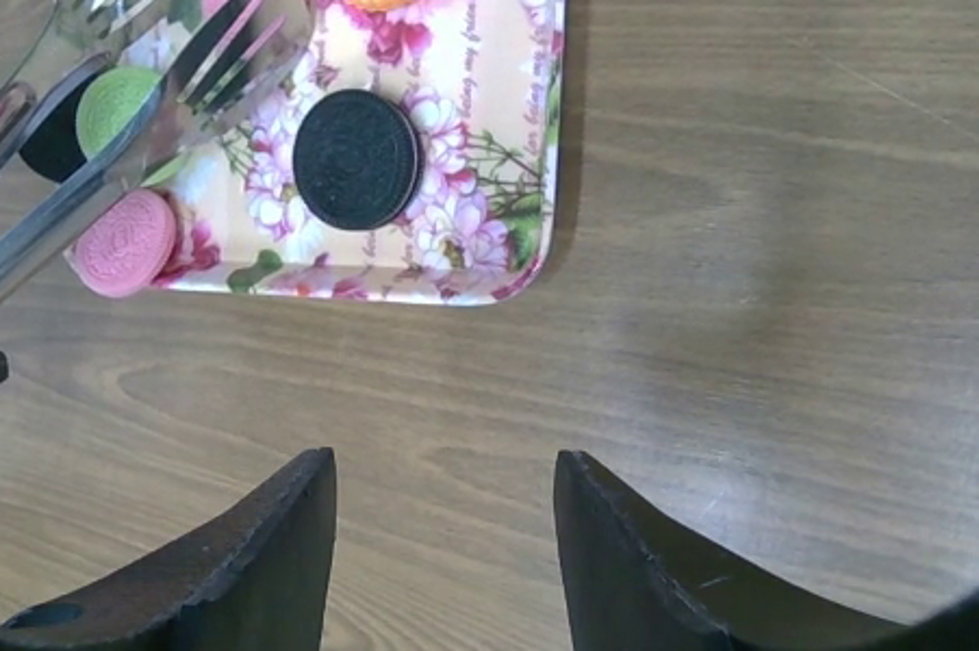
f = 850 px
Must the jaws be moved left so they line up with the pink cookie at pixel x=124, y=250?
yes
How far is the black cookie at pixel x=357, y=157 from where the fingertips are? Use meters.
About 0.155m straight-line.
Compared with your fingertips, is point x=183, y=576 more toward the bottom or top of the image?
Point x=183, y=576 is closer to the bottom edge than the fingertips.
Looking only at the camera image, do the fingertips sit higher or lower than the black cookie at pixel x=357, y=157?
The fingertips are lower in the camera image.
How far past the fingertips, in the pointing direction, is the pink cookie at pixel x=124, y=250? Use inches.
The pink cookie at pixel x=124, y=250: 6.1in.
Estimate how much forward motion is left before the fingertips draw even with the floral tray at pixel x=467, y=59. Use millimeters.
162mm or so.
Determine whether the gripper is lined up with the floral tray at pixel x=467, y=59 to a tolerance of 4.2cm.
yes
